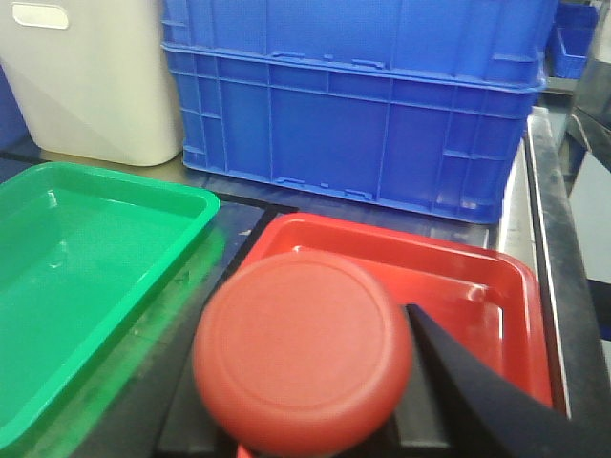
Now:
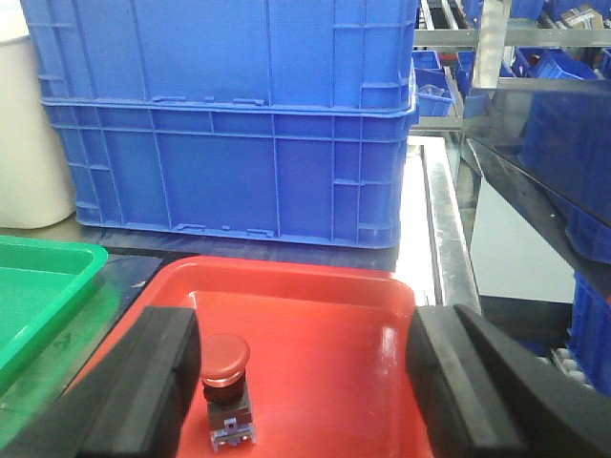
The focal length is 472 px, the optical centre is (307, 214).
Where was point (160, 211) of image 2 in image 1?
[264, 163]
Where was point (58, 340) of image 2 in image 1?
[178, 277]
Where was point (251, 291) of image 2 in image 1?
[352, 252]
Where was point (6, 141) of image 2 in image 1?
[128, 83]
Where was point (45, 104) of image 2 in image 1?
[166, 49]
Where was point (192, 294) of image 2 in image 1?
[296, 248]
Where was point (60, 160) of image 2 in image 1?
[172, 103]
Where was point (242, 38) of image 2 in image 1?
out of view
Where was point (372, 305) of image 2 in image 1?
[473, 281]
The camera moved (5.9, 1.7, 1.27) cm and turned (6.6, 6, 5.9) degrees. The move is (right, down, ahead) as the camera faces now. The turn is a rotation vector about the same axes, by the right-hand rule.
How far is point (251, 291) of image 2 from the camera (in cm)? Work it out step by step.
Match in image 1: (352, 252)
Lens distortion: small
Corrected for the turn = (352, 252) rotated by (-6.6, -6, -5.9) degrees = (309, 305)
Parallax in x = 309 − 251 = 58 px
Pixels from centre = 309 − 307 = 2 px
Depth = (focal length × move right − pixels from centre × move ahead) ÷ parallax = (472 × 5.9 − 2 × 1.27) ÷ 58 = (2784.8 − 2.54) ÷ 58 = 2782.26 ÷ 58 = 48.0 cm
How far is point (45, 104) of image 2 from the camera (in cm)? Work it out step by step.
Match in image 1: (166, 49)
Lens distortion: small
Corrected for the turn = (166, 49) rotated by (-6.6, -6, -5.9) degrees = (102, 121)
Parallax in x = 102 − 45 = 57 px
Pixels from centre = 102 − 307 = -205 px
Depth = (focal length × move right − pixels from centre × move ahead) ÷ parallax = (472 × 5.9 − (-205) × 1.27) ÷ 57 = (2784.8 − (-260.35)) ÷ 57 = 3045.15 ÷ 57 = 53.4 cm
